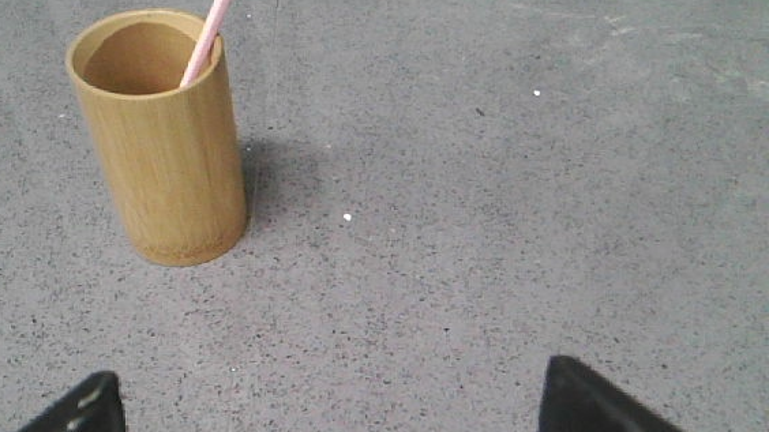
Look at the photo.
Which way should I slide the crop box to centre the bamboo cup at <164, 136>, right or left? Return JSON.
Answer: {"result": "left"}
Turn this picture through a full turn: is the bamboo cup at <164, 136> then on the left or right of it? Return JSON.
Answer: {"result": "left"}
